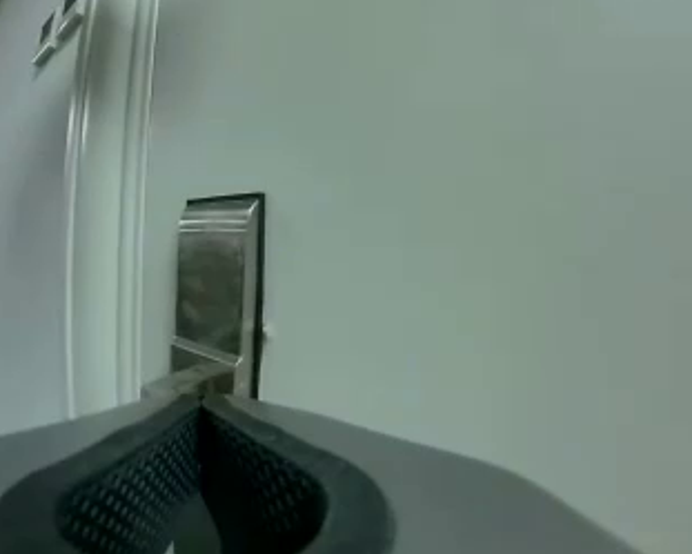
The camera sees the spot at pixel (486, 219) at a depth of 157 mm.
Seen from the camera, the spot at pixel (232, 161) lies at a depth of 206 mm.
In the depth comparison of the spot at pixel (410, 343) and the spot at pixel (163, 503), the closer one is the spot at pixel (163, 503).
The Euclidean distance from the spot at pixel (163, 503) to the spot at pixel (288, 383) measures 128 mm.
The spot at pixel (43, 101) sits 339 mm from the camera.
